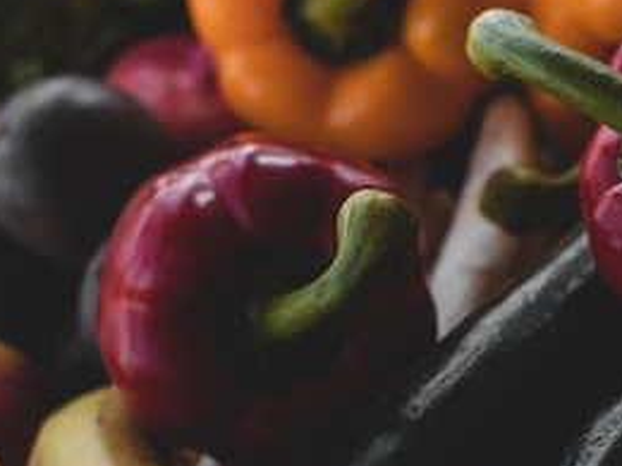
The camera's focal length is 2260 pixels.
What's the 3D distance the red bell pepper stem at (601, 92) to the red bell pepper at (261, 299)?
They're about 11.3 centimetres apart.
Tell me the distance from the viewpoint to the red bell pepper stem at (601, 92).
The camera is 57.9 centimetres from the red bell pepper stem at (601, 92).
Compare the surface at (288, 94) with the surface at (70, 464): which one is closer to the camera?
The surface at (70, 464) sits closer.
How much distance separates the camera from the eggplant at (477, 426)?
Estimated at 59.7 centimetres.
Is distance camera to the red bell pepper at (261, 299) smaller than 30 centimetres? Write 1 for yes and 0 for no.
0
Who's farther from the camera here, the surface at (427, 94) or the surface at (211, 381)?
the surface at (427, 94)
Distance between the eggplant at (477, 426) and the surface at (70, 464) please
My estimate is 11.3 centimetres.
